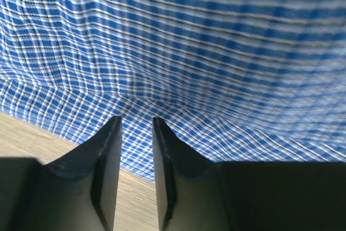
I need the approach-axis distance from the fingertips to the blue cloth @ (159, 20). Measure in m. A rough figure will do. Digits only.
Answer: 0.03
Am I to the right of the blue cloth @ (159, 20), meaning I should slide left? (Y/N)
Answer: N.
